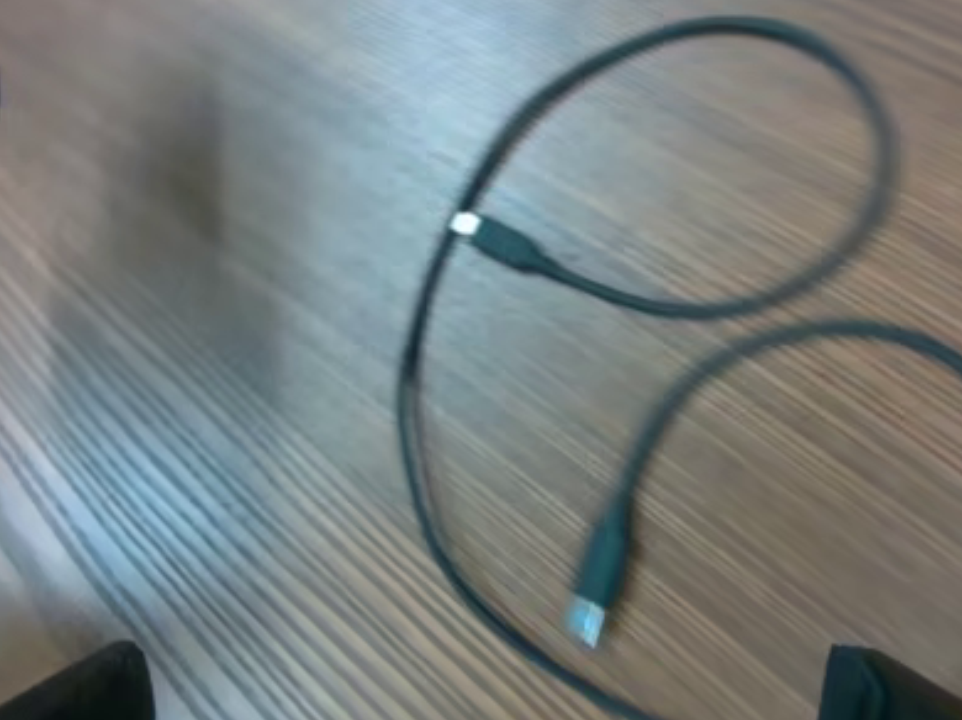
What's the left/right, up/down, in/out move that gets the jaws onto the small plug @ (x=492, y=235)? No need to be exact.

0 centimeters left, 0 centimeters up, 22 centimeters forward

